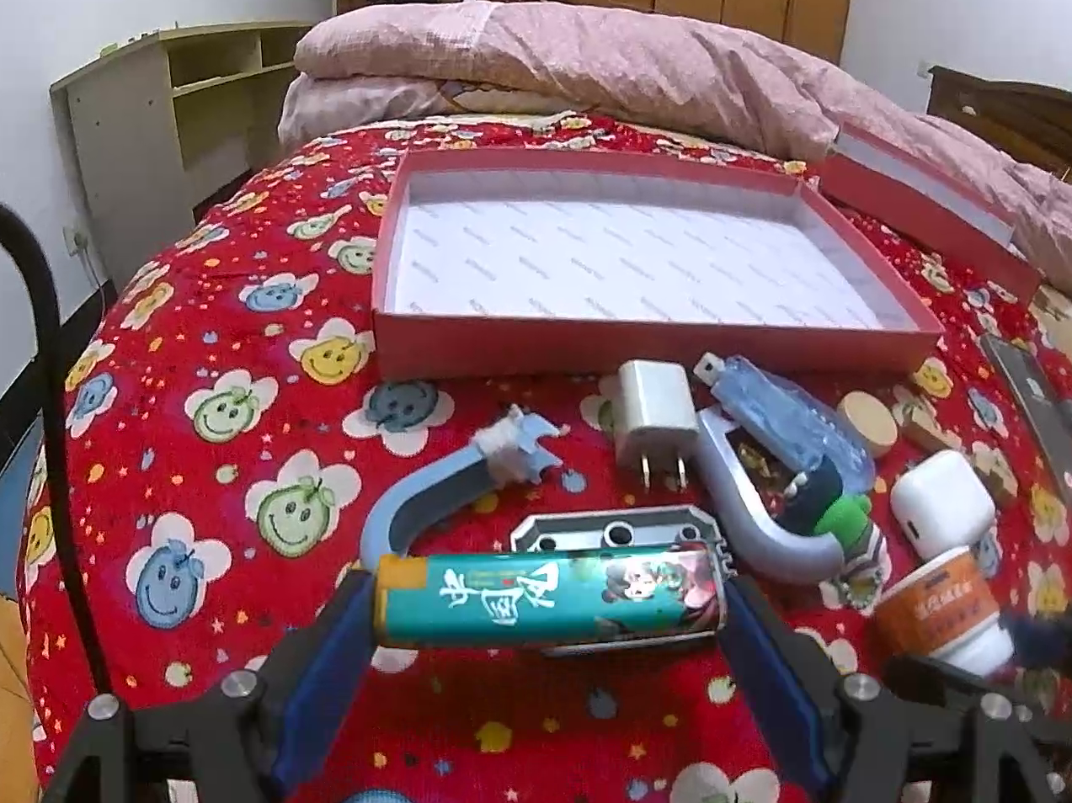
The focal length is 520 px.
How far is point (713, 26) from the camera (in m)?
0.708
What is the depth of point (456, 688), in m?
0.128
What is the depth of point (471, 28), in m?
0.615
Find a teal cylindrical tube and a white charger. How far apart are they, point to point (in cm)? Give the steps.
Teal cylindrical tube: at (611, 594), depth: about 11.0 cm
White charger: at (653, 408), depth: about 16.4 cm
Gap in the image plane: about 4.9 cm
Depth gap = 16.4 - 11.0 = 5.4 cm
Straight-line distance = sqrt(gap in the image plane^2 + depth gap^2) = sqrt(4.9^2 + 5.4^2) = 7.3 cm
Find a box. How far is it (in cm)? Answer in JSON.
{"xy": [514, 260], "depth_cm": 25.0}
